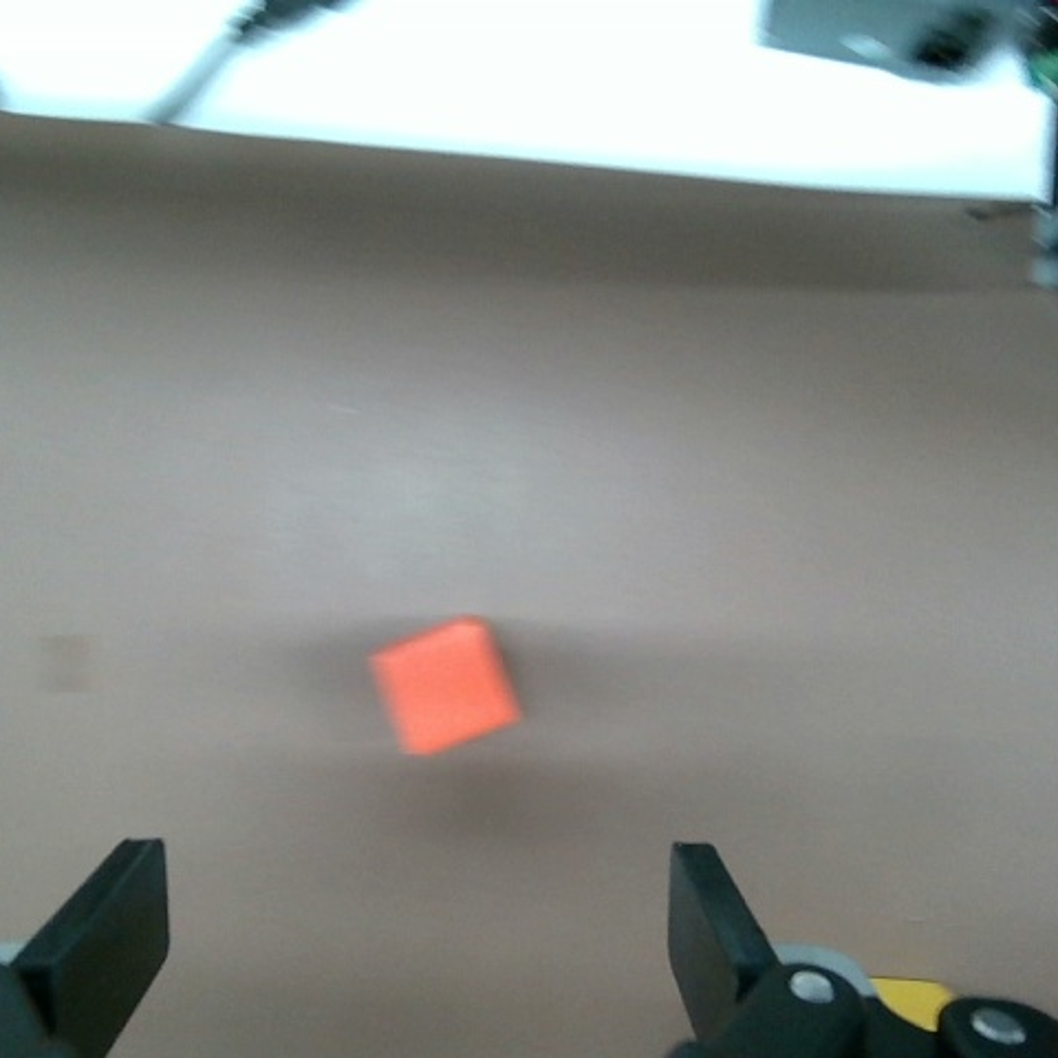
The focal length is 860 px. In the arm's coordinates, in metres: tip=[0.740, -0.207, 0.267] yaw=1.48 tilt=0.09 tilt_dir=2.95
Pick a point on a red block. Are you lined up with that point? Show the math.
Red block: pixel (446, 688)
Where the gripper would land: (449, 670)
Offset right in the picture: about -0.002 m
Offset up in the picture: about -0.009 m
Picture right, in the arm's axes = (cos(yaw), sin(yaw)) = (cos(1.48), sin(1.48)) = (0.091, 0.996)
Picture up, in the arm's axes = (-sin(yaw), cos(yaw)) = (-0.996, 0.091)
Move = offset right * picture right + offset up * picture up = -0.002 * (0.091, 0.996) + (-0.009) * (-0.996, 0.091) = (0.009, -0.003) m
Goal = tip + move = (0.740, -0.207) + (0.009, -0.003) = (0.749, -0.210) m
Distance to move = sqrt(0.009^2 + (-0.003)^2) = 0.009 m
Lined up (within 0.02 m)? 0.009 < 0.02, so yes
